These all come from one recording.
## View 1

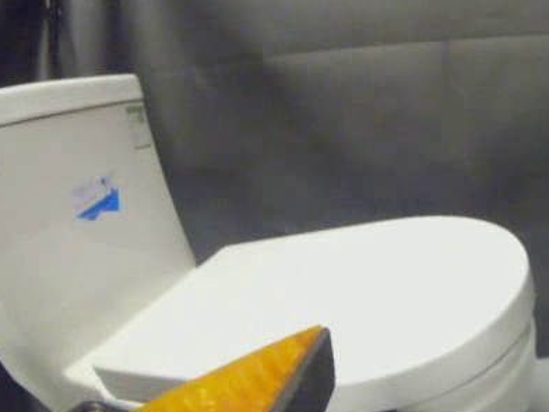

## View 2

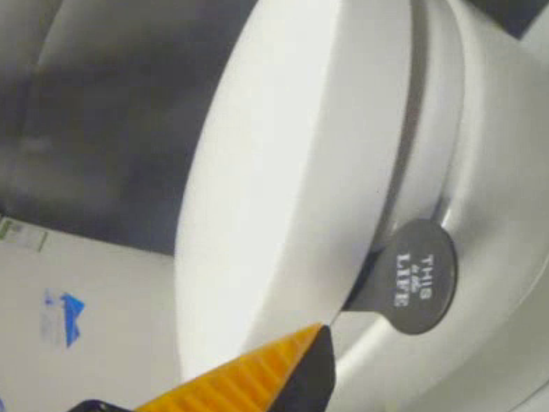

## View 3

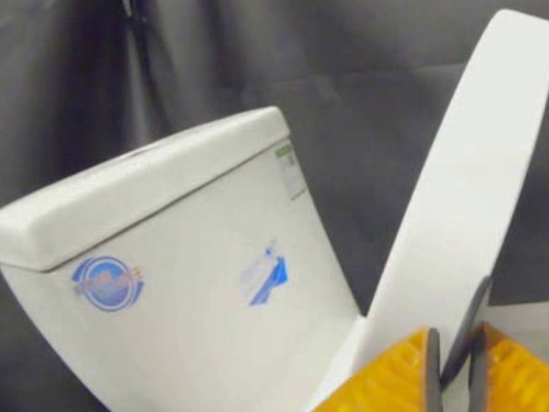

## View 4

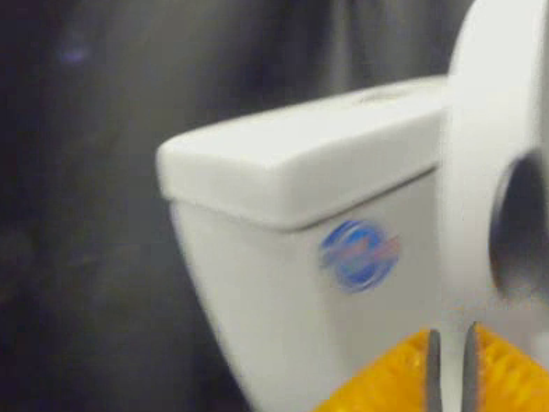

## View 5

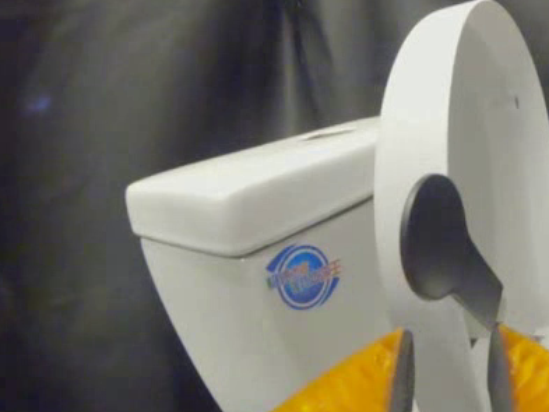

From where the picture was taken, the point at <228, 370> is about 28.0cm away.
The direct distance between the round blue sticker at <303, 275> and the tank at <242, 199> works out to 6.1cm.
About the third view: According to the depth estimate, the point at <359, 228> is 82.0cm from the camera.
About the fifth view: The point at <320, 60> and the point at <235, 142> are 21.7cm apart.
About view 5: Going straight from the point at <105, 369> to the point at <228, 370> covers 35.5cm.
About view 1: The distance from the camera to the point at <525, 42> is 57.7cm.
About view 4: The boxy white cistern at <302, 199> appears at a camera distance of 18.4cm.
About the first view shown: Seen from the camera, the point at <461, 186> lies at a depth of 70.3cm.
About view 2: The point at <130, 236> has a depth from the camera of 91.6cm.
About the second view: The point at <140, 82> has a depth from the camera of 68.7cm.
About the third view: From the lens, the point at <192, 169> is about 37.4cm away.
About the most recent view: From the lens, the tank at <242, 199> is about 21.6cm away.
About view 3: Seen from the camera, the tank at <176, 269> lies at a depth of 35.2cm.
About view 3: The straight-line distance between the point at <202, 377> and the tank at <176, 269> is 10.0cm.
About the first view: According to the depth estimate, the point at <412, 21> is 64.9cm from the camera.
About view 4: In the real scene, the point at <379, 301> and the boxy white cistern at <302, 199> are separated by 8.2cm, point to point.
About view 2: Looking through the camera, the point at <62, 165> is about 78.4cm away.
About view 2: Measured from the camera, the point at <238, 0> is 59.7cm away.
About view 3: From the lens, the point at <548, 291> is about 68.5cm away.
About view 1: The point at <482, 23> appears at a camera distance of 60.0cm.
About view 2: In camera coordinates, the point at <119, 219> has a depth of 88.2cm.
